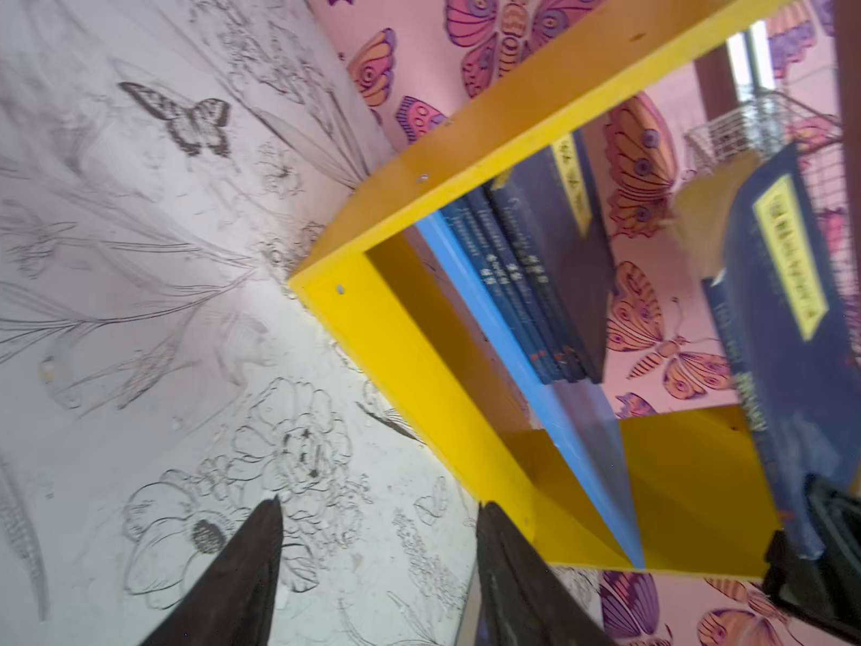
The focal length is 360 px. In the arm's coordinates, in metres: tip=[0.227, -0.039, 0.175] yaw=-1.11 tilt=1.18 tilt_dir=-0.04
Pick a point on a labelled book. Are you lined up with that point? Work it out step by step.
Labelled book: at (544, 194)
Going straight down, the gripper lands at: (128, 525)
Error right in the image: about 0.143 m
Error up in the image: about 0.195 m
Image right, in the arm's axes = (cos(yaw), sin(yaw)) = (cos(-1.11), sin(-1.11)) = (0.445, -0.896)
Image up, in the arm's axes = (-sin(yaw), cos(yaw)) = (0.896, 0.445)
Move = error right * image right + error up * image up = 0.143 * (0.445, -0.896) + 0.195 * (0.896, 0.445) = (0.238, -0.041) m
Target = tip + move = (0.227, -0.039) + (0.238, -0.041) = (0.465, -0.080) m
Length of the move = sqrt(0.238^2 + (-0.041)^2) = 0.242 m
Lined up (within 0.02 m)? 0.242 >= 0.02, so no
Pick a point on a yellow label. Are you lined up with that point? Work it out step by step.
Yellow label: at (777, 209)
Going straight down, the gripper lands at: (128, 525)
Error right in the image: about 0.183 m
Error up in the image: about 0.144 m
Image right, in the arm's axes = (cos(yaw), sin(yaw)) = (cos(-1.11), sin(-1.11)) = (0.445, -0.896)
Image up, in the arm's axes = (-sin(yaw), cos(yaw)) = (0.896, 0.445)
Move = error right * image right + error up * image up = 0.183 * (0.445, -0.896) + 0.144 * (0.896, 0.445) = (0.210, -0.100) m
Target = tip + move = (0.227, -0.039) + (0.210, -0.100) = (0.437, -0.139) m
Length of the move = sqrt(0.210^2 + (-0.100)^2) = 0.233 m
Lined up (within 0.02 m)? 0.233 >= 0.02, so no
